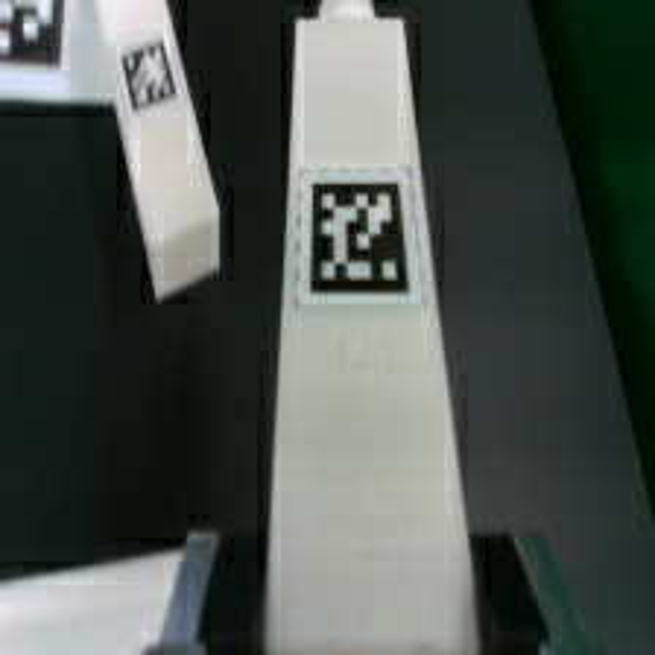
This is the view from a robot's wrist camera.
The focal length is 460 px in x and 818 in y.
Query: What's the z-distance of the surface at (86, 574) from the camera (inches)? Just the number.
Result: 6.7
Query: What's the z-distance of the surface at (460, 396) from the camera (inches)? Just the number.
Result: 9.6
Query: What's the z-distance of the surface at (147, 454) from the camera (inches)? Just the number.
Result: 8.0
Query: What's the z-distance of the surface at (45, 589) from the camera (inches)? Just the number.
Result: 7.0
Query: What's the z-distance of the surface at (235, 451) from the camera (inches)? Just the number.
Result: 8.3
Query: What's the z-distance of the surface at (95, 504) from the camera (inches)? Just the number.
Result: 7.6
